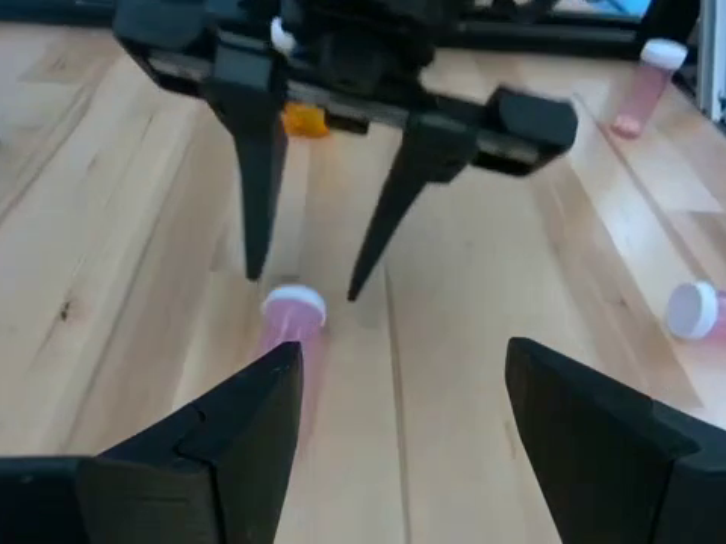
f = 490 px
1. Is the distance from the camera to the surface at (x=318, y=197) smaller than the distance from the camera to the surface at (x=634, y=358)?
Nope.
2. What depth would a depth sensor at the camera report for the surface at (x=47, y=265)? A rough figure will do. Use a full sentence.
The surface at (x=47, y=265) has a depth from the camera of 234 mm.
3. Say which is nearer to the lens: the surface at (x=546, y=144) or the surface at (x=480, y=336). Use a full sentence.
Of the surface at (x=546, y=144) and the surface at (x=480, y=336), the camera is closer to the surface at (x=546, y=144).
4. For this image, determine the depth of the surface at (x=112, y=330). A rough figure will do. Use a full sentence.
In camera coordinates, the surface at (x=112, y=330) has a depth of 211 mm.
5. Does the gap between the lens and the surface at (x=707, y=306) exceed 100 mm?
Yep.
6. Give an estimate of the distance between the surface at (x=47, y=265) and the surface at (x=318, y=197). A rough figure will do. Use a full sentence.
The estimated distance from the surface at (x=318, y=197) to the surface at (x=47, y=265) is 144 mm.
